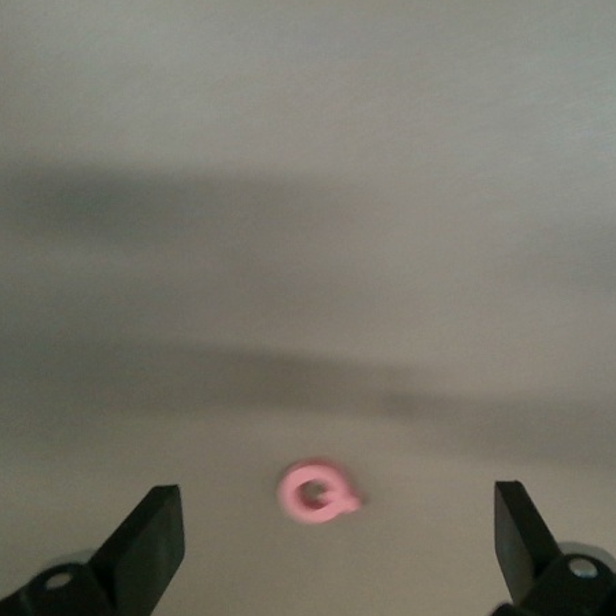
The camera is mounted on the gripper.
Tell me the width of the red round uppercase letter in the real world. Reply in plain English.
Edge to edge, the red round uppercase letter spans 3.6 cm.
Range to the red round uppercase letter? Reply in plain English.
From the viewpoint of this photo, the red round uppercase letter is 27.0 cm away.
